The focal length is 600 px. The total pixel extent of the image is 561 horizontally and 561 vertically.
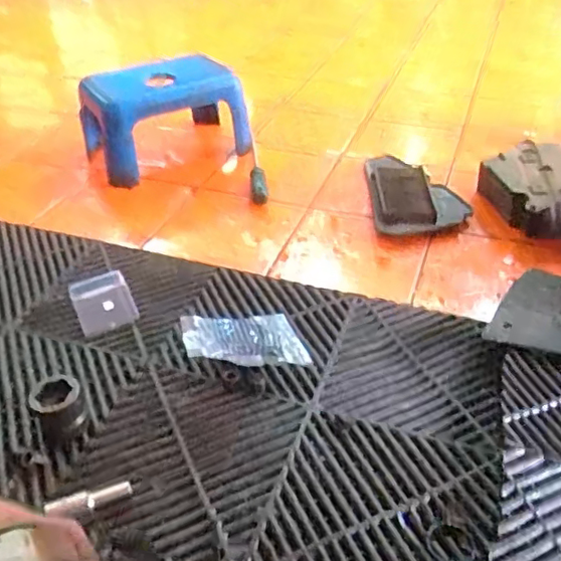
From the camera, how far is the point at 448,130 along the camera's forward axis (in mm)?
1311

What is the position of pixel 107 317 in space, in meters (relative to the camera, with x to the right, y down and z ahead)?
(-0.218, 0.046, 0.749)

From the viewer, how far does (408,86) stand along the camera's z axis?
1.487 m

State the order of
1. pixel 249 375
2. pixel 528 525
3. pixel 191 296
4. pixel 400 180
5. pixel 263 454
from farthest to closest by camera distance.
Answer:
pixel 400 180, pixel 191 296, pixel 249 375, pixel 263 454, pixel 528 525

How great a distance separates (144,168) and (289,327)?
520 millimetres

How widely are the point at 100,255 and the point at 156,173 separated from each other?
0.276m

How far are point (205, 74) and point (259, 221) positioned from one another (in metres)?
0.324

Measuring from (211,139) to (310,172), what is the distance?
21.6cm

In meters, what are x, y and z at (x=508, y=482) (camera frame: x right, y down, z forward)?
(0.211, 0.186, 0.551)

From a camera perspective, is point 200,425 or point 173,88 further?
point 173,88

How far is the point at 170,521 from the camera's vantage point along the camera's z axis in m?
0.541

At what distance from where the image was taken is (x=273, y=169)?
3.736 ft

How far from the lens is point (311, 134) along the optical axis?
1317 millimetres

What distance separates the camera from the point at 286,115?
4.476 ft

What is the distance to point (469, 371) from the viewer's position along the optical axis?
0.678 m

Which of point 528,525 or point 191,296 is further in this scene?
point 191,296

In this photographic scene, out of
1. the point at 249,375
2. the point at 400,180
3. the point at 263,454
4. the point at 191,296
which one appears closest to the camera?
the point at 263,454

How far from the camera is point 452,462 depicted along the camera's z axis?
1.934 feet

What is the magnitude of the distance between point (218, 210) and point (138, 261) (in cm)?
17.7

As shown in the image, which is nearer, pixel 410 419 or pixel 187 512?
pixel 187 512

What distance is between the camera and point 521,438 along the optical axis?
591 millimetres

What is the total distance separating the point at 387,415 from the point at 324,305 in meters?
0.191

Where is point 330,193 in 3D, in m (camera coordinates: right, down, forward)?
(0.087, -0.152, 1.045)
